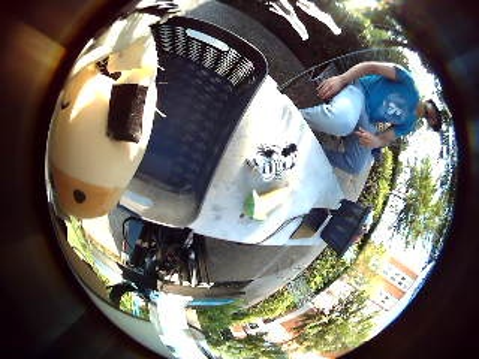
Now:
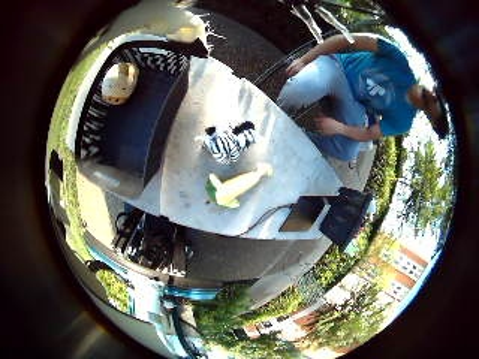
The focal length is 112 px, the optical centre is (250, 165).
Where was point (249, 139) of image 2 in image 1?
[294, 162]
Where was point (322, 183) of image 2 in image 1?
[330, 196]
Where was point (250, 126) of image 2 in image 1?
[295, 148]
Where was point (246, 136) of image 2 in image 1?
[292, 159]
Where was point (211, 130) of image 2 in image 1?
[269, 153]
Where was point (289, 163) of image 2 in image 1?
[310, 179]
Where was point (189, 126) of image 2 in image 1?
[234, 139]
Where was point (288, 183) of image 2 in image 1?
[306, 196]
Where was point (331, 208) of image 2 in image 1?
[331, 218]
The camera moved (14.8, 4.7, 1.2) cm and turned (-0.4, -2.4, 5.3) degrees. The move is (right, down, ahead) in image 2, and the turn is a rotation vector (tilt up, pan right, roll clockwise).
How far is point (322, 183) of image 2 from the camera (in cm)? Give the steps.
In image 1: (330, 196)
Lens distortion: too large to triangulate
Depth ≈ 65.5 cm
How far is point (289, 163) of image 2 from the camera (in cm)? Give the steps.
In image 1: (310, 179)
Lens distortion: too large to triangulate
Depth ≈ 49.7 cm
